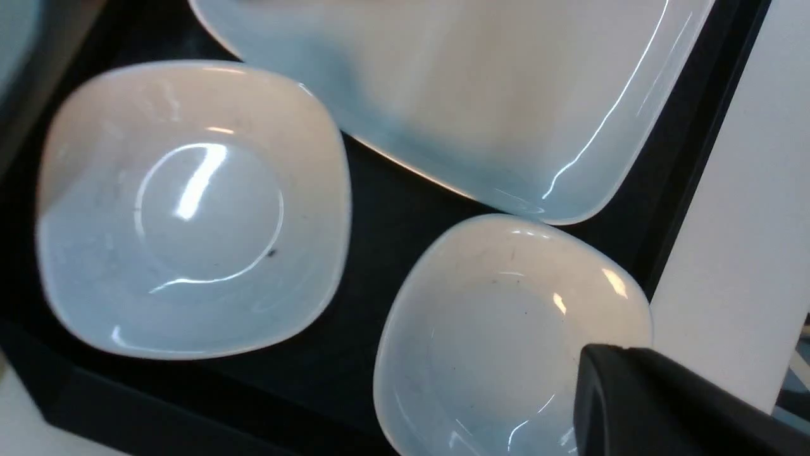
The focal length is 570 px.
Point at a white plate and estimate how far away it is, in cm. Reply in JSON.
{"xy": [195, 200], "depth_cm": 26.1}
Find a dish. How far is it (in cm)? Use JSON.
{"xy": [502, 94], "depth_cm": 28.8}
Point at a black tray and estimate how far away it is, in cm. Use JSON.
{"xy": [271, 401], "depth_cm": 26.4}
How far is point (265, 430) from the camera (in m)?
0.249
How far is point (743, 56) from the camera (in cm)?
31.1
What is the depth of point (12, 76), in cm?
18.6
